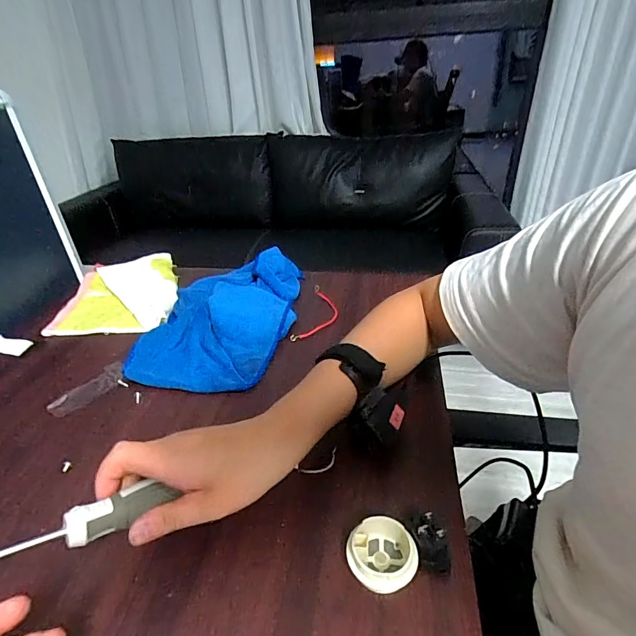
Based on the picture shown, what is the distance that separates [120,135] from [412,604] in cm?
232.9

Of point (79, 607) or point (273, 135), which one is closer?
point (79, 607)

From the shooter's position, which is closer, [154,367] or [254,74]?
[154,367]

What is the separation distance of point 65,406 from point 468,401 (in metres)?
0.525

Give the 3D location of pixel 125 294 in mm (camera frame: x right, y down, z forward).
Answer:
(-301, -37, 628)

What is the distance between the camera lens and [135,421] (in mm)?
416

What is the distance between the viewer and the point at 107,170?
2.042m

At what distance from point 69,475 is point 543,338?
0.418m

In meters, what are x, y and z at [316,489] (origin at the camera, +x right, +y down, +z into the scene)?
(-0.002, 0.144, 0.336)

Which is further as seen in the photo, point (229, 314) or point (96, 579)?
point (229, 314)

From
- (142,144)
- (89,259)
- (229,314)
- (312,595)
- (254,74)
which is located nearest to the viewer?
(312,595)

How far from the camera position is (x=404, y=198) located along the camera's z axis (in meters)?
1.917

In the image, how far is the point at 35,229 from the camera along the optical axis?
2.085ft

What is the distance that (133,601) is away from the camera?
0.269 metres

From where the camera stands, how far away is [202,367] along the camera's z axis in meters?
0.469

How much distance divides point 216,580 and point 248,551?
0.028 m

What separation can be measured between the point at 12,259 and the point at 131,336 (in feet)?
0.904

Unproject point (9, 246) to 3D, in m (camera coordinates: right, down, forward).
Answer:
(-0.485, -0.112, 0.632)

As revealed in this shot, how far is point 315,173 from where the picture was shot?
233.4cm

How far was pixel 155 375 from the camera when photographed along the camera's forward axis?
0.461 m

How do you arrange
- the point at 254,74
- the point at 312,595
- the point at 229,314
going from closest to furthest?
1. the point at 312,595
2. the point at 229,314
3. the point at 254,74

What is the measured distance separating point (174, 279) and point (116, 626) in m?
0.508

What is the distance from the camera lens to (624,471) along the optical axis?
205 millimetres
